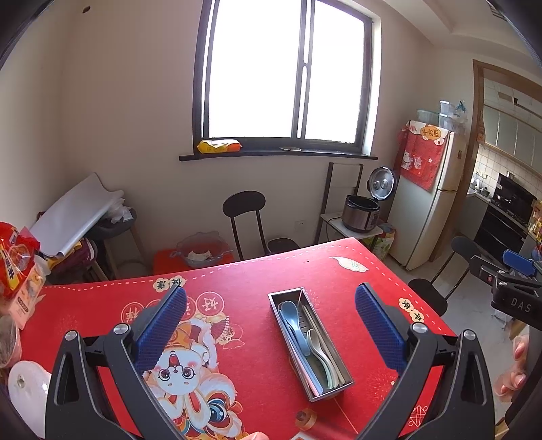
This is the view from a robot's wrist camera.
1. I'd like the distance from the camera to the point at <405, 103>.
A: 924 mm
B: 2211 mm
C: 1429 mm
C
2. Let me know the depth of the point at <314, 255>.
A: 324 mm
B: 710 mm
B
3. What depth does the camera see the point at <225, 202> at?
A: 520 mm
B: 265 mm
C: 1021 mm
C
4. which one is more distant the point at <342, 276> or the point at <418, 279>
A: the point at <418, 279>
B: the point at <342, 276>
A
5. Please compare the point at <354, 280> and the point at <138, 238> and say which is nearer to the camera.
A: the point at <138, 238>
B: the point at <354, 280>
B
